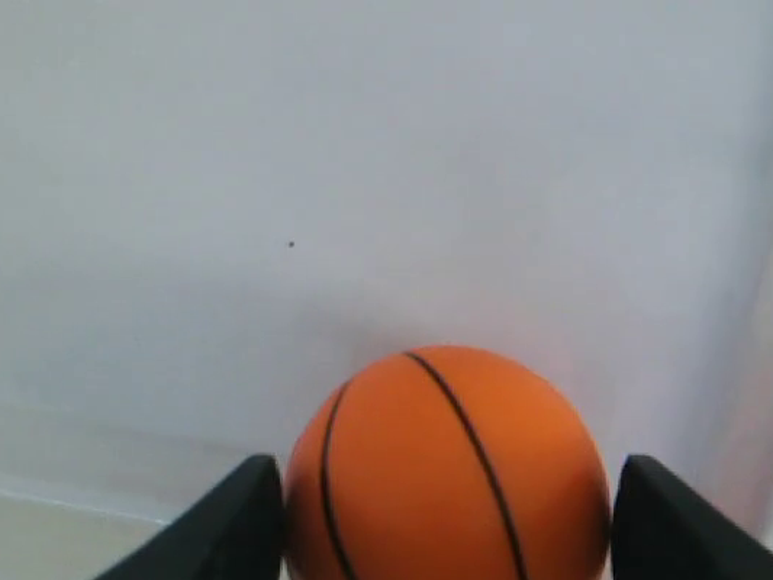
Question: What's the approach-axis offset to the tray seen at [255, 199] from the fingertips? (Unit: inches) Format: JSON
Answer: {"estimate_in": 2.1}

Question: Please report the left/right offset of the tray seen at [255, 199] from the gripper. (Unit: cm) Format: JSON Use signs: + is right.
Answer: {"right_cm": -4.2}

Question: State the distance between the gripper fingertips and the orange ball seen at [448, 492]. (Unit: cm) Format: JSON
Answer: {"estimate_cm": 1.7}

